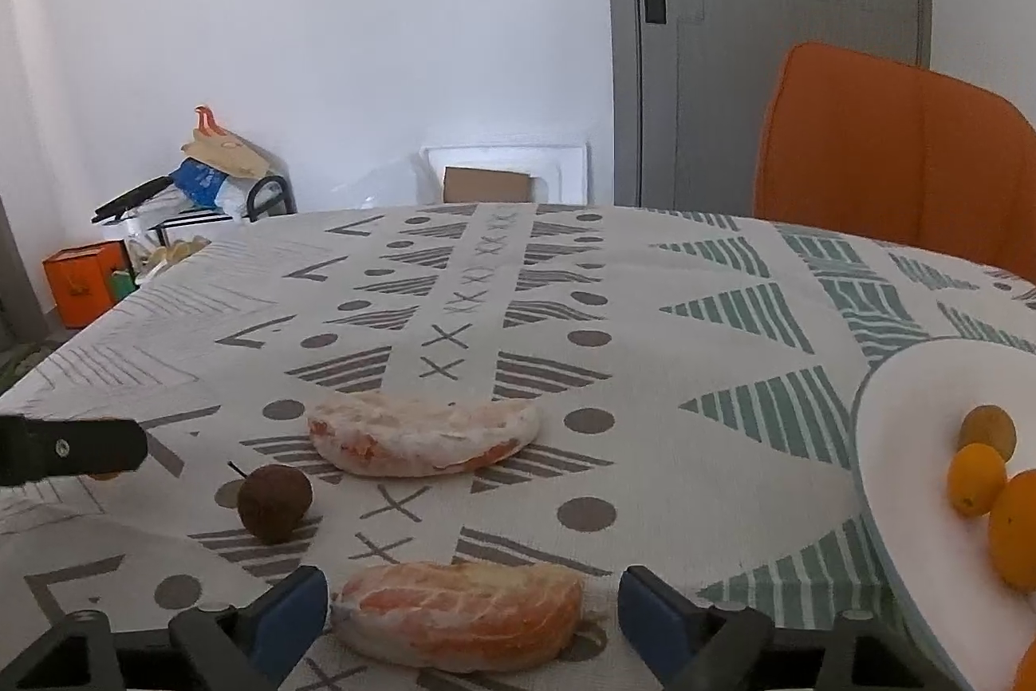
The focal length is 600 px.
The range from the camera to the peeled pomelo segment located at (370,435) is 0.20 m.
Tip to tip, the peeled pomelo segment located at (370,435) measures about 0.08 m.
